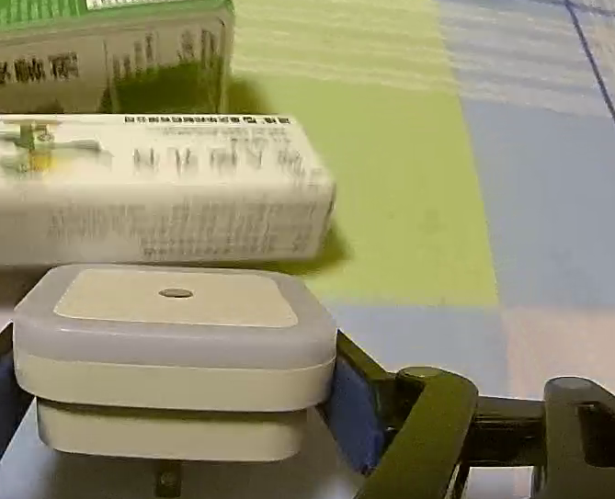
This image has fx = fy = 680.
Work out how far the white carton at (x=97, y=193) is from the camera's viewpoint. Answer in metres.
It's roughly 0.166 metres from the lens.
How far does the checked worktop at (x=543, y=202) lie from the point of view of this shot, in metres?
Maybe 0.243 metres.
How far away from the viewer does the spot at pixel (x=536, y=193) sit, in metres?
That's 0.245 metres.
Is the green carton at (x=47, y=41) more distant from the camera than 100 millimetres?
Yep.
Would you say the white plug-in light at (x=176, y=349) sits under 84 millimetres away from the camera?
Nope.
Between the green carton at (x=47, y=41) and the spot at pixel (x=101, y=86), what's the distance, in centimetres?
Roughly 2.5 centimetres in a straight line.
